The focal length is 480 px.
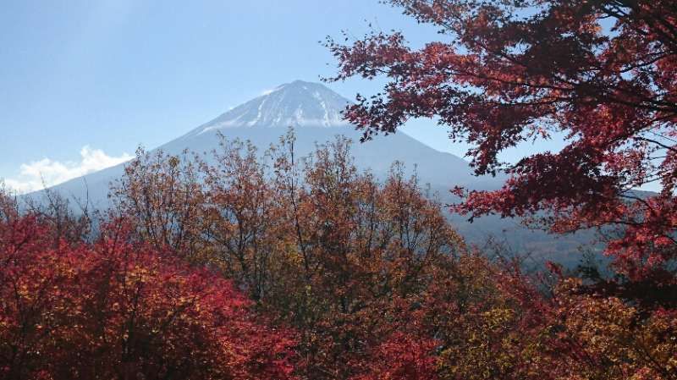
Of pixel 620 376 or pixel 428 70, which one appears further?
pixel 620 376

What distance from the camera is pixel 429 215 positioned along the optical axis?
82.5 feet

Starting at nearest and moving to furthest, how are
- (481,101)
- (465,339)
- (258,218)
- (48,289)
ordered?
(481,101) → (48,289) → (465,339) → (258,218)

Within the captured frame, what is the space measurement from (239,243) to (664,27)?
1893 cm

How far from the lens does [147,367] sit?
363 inches

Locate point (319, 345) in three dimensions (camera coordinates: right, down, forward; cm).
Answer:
(-67, 549, 1709)

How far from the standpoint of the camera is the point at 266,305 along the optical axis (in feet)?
58.2

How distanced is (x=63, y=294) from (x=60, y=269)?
1.50 ft

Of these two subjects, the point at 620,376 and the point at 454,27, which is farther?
the point at 620,376

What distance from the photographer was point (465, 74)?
664cm

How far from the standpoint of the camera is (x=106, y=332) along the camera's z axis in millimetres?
8883

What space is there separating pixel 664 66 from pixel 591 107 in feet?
3.54

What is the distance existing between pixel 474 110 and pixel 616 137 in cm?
219

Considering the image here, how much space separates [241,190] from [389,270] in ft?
25.0

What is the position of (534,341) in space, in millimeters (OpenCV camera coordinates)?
(4929, 3811, 12195)

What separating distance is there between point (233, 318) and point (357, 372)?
718 cm

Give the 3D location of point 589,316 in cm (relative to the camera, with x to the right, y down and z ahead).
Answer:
(509, 256, 984)

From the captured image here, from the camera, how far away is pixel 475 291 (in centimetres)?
2564

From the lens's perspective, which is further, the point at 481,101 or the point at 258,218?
the point at 258,218

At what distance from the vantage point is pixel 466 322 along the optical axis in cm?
1478

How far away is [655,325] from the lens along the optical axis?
338 inches

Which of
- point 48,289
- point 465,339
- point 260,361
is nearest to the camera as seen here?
point 48,289

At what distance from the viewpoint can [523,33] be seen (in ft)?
20.0
